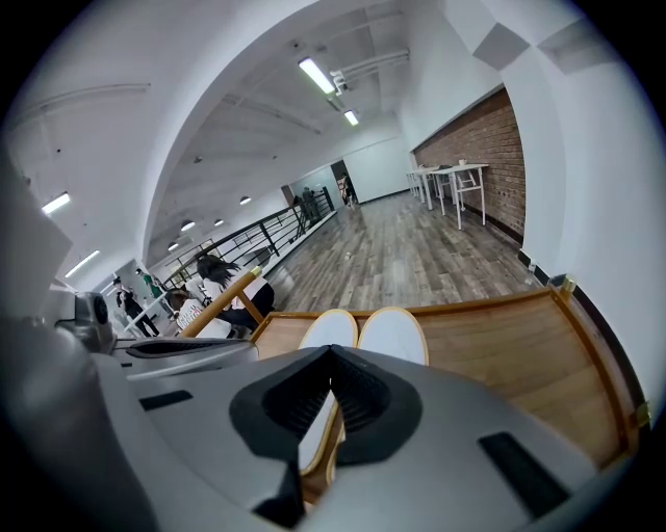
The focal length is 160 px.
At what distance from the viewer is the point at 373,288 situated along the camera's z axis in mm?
1421

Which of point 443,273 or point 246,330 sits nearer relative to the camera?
point 443,273

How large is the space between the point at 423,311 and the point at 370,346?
0.108 m

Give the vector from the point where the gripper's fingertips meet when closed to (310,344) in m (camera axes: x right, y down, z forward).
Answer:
(-0.032, 0.082, 0.164)

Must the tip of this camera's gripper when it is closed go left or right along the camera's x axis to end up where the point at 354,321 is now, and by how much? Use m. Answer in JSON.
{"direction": "right", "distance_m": 0.048}

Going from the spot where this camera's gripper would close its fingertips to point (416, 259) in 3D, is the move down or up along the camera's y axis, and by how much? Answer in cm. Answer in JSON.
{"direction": "up", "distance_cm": 17.3}

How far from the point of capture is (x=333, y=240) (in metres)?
3.170

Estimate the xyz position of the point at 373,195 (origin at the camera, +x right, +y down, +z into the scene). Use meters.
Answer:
(1.344, -2.467, 4.808)

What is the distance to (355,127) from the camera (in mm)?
3823

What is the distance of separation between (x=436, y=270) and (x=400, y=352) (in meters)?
1.358

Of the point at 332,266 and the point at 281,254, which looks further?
the point at 281,254

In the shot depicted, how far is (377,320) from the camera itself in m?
0.265

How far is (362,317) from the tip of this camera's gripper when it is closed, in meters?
0.203

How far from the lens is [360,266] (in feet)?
6.111

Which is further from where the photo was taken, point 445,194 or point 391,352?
point 445,194

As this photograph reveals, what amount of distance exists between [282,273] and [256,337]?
2445mm

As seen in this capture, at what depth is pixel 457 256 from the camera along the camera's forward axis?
129.1cm

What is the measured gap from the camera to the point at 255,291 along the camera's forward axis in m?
1.305

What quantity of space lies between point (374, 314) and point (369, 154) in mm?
5542

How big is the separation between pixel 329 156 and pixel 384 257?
4.370 metres

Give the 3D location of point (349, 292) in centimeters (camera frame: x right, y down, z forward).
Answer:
(16.4, 21.3, 151.1)

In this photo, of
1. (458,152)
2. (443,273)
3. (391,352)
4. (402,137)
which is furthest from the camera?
(402,137)

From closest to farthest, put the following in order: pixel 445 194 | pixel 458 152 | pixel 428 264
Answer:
pixel 428 264
pixel 458 152
pixel 445 194

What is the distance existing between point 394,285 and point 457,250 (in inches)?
31.26

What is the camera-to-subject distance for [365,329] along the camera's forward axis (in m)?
0.261

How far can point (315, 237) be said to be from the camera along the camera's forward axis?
3993 mm

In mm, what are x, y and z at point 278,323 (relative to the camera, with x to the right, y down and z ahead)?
(-139, 137, 383)
